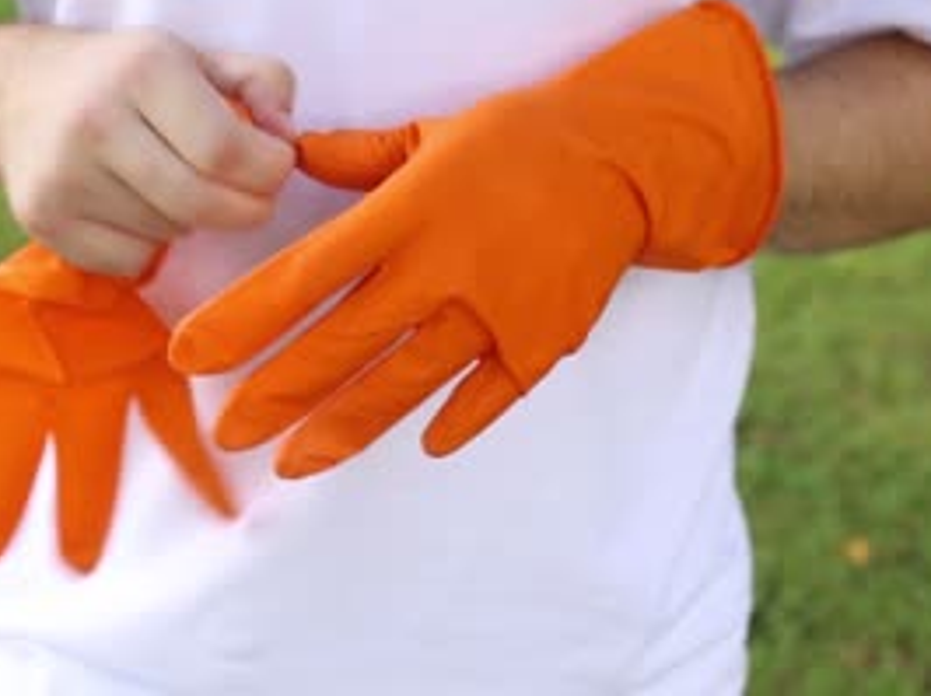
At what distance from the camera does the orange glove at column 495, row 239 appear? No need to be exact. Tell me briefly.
The orange glove at column 495, row 239 sits about 105 centimetres away.
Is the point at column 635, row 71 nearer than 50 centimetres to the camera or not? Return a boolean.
False
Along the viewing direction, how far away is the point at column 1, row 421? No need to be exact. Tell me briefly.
Maybe 117 centimetres.
